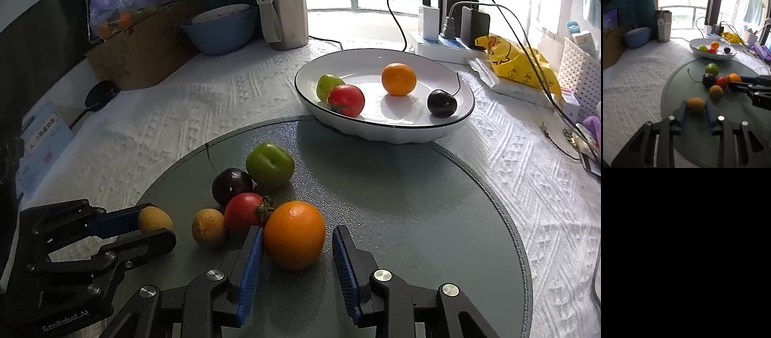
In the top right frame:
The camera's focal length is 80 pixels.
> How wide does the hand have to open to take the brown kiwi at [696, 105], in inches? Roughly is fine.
1in
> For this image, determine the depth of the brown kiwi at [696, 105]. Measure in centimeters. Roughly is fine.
11cm
